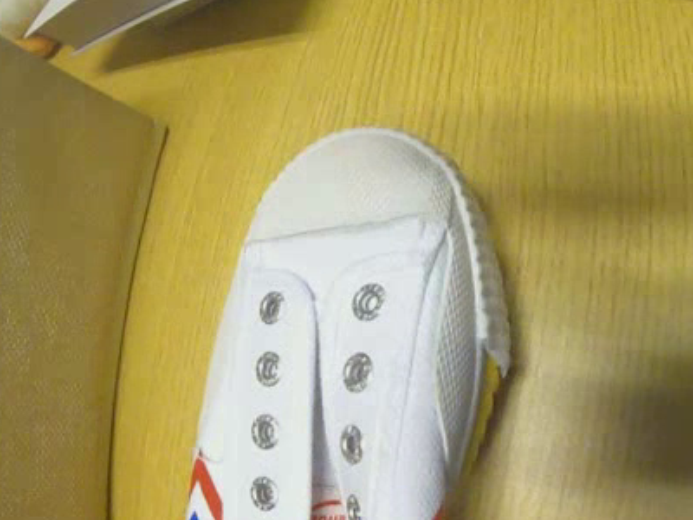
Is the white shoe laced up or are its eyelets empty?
The shoe is unlaced, with its eyelets empty.

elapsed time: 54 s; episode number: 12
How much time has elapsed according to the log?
The elapsed time is 54 seconds.

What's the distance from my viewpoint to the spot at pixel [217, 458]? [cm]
14.3 centimetres.

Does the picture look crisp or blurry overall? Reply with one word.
Blurry

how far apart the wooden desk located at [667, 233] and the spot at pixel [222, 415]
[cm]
14.6 centimetres.

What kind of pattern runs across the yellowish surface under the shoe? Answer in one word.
Woodgrain

